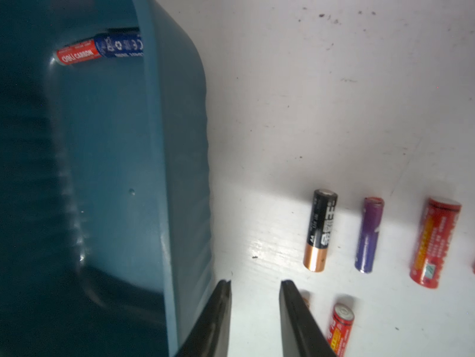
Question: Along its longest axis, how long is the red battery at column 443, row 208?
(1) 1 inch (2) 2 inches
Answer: (2)

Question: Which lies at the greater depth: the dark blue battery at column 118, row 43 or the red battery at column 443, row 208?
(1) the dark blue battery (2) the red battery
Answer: (1)

